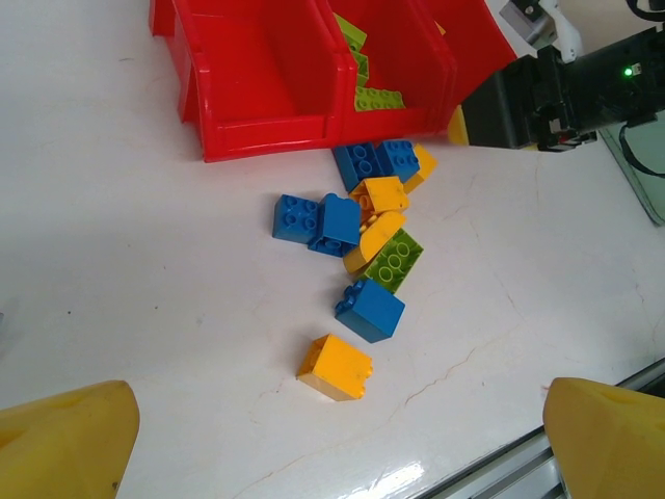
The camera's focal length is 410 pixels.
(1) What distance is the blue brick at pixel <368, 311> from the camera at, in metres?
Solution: 0.309 metres
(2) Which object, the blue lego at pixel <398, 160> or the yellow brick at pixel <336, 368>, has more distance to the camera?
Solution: the blue lego
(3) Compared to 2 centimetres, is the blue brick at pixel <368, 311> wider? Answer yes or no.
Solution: yes
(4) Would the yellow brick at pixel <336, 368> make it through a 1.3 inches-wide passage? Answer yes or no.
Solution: no
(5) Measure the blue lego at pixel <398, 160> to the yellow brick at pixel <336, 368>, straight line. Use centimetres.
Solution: 19.2 centimetres
